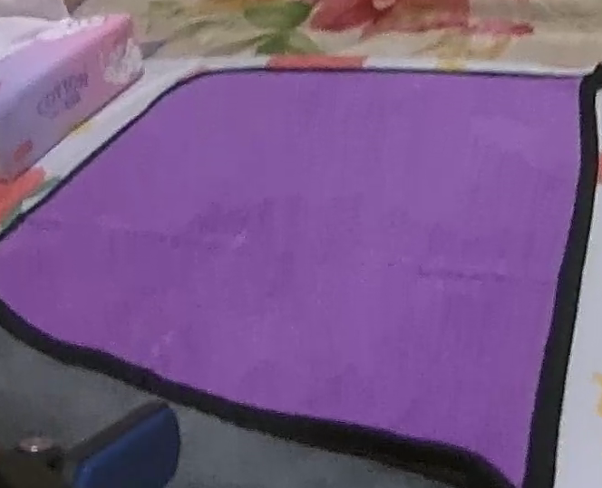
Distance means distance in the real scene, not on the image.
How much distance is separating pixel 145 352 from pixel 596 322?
6.81 inches

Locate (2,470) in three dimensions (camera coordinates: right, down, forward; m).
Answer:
(-0.042, 0.030, 0.082)

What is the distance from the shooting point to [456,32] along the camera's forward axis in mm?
528

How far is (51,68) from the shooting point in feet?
1.389

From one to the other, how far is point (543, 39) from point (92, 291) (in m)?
0.382

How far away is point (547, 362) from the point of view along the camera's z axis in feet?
0.707

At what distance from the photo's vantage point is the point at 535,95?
370 millimetres

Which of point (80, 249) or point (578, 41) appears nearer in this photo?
point (80, 249)

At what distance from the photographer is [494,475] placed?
15.2 cm

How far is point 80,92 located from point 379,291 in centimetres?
29.8

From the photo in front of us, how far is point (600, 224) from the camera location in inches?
10.75

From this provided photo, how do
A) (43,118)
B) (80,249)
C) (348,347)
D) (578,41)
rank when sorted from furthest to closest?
1. (578,41)
2. (43,118)
3. (80,249)
4. (348,347)

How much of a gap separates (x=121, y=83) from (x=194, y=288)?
0.268 metres

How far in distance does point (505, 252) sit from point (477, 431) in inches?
3.57

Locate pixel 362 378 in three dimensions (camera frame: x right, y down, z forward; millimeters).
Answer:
(21, 46, 227)

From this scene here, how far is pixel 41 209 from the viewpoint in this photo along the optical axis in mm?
364

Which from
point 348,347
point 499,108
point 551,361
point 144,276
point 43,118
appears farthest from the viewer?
point 43,118

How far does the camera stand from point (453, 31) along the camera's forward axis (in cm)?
52.9

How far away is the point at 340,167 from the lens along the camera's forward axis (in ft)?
1.117

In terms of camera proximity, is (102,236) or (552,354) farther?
(102,236)

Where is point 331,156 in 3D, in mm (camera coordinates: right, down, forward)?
(16, -46, 351)

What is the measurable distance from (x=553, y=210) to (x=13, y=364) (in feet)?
0.775

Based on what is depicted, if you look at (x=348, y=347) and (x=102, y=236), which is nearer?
(x=348, y=347)
